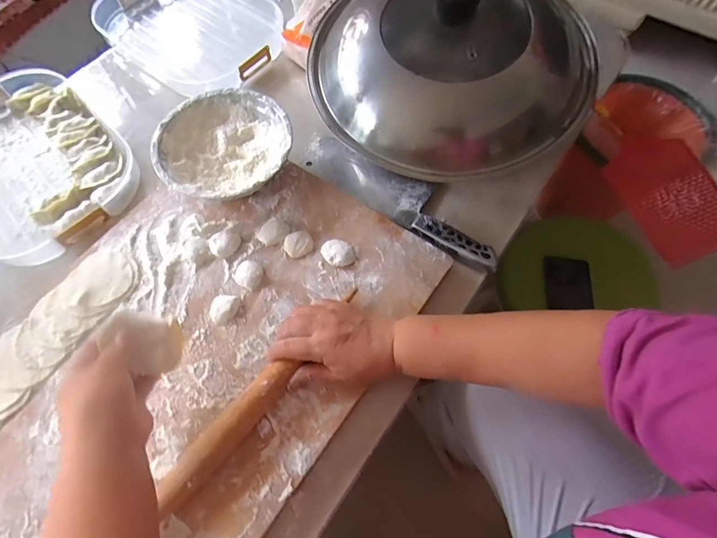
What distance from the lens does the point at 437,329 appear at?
0.36 metres

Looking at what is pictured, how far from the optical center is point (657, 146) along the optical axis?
1.870 feet

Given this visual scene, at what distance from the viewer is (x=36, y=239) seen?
1.628ft

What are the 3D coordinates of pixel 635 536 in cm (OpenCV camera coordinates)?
(14.6, 14.2, 22.1)

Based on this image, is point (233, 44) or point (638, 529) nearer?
point (638, 529)

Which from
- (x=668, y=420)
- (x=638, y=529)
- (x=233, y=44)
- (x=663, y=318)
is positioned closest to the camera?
(x=638, y=529)

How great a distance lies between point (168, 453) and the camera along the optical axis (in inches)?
14.88

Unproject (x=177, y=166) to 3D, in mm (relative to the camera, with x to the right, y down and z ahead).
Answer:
(-217, -123, 474)

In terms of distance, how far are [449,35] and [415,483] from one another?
0.75 meters

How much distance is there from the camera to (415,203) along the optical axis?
51.0 centimetres

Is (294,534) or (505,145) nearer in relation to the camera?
(294,534)

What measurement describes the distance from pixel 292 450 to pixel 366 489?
488 mm

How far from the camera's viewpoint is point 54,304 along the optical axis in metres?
0.43

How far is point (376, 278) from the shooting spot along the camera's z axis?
1.501 feet

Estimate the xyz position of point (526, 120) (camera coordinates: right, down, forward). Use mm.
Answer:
(187, -167, 462)

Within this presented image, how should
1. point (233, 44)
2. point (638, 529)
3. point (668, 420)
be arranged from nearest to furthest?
point (638, 529)
point (668, 420)
point (233, 44)

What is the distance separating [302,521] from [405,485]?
469 millimetres

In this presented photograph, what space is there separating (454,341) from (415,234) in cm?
17.0

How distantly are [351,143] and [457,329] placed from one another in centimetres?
23.6

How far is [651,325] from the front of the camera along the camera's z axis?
0.29 meters

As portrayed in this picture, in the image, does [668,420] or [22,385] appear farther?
[22,385]

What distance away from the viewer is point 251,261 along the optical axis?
46.1 cm

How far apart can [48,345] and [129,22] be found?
558 mm
